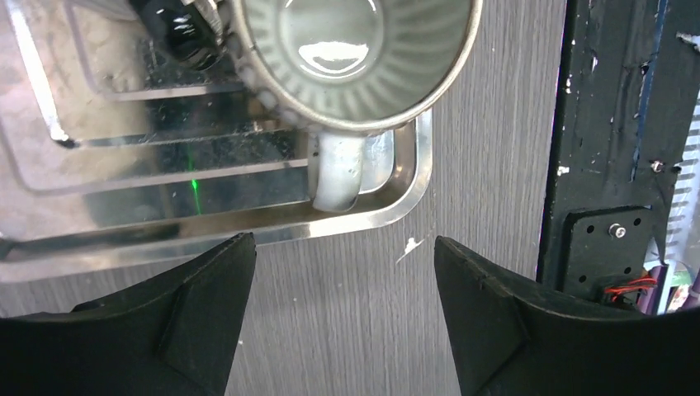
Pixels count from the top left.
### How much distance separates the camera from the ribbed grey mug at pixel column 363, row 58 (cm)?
19.1 cm

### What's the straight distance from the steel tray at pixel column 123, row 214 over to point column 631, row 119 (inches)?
12.8 in

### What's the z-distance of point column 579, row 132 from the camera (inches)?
9.3 in

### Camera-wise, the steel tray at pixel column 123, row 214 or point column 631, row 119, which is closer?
the steel tray at pixel column 123, row 214

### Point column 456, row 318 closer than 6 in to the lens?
yes

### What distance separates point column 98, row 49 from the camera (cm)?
16.9 cm

